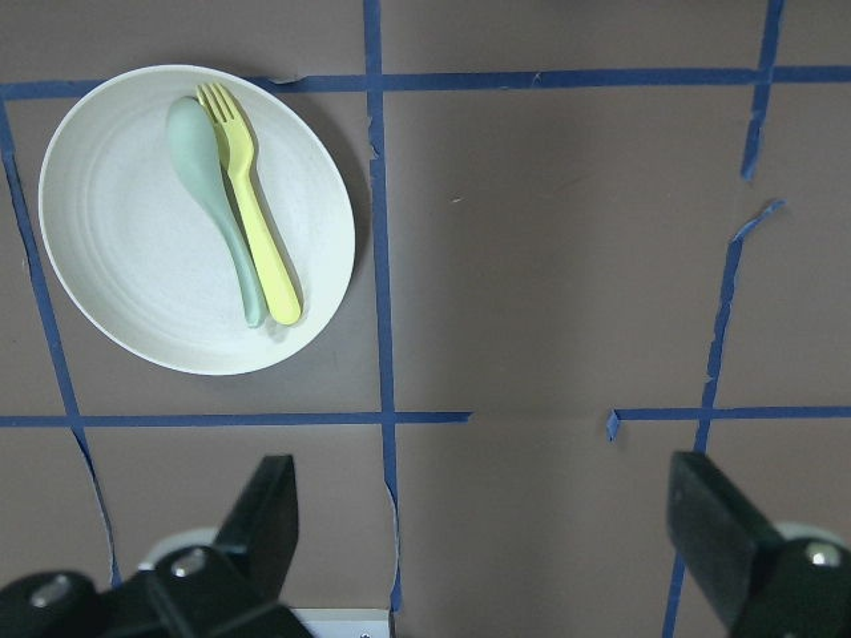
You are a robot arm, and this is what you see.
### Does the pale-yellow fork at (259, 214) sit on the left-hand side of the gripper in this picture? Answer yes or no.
yes

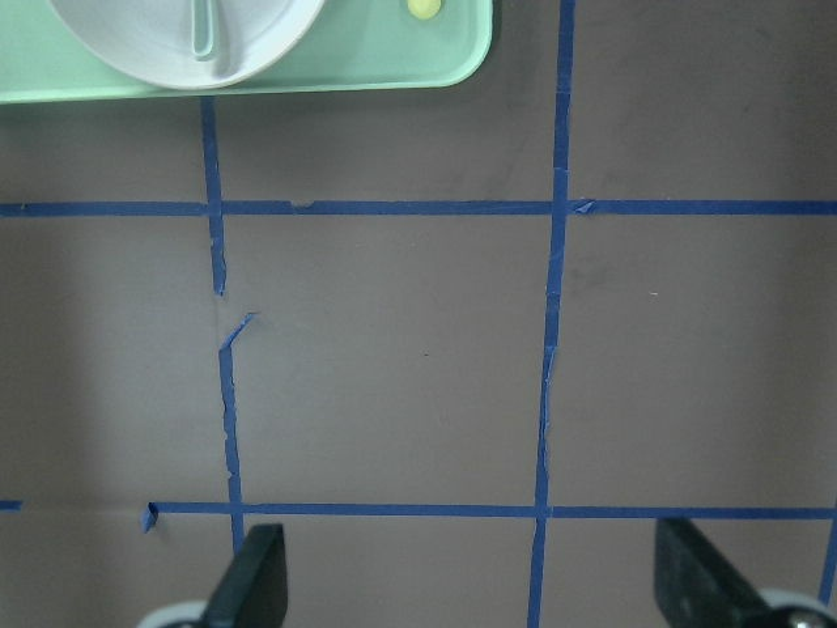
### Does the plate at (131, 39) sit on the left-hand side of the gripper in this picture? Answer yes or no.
yes

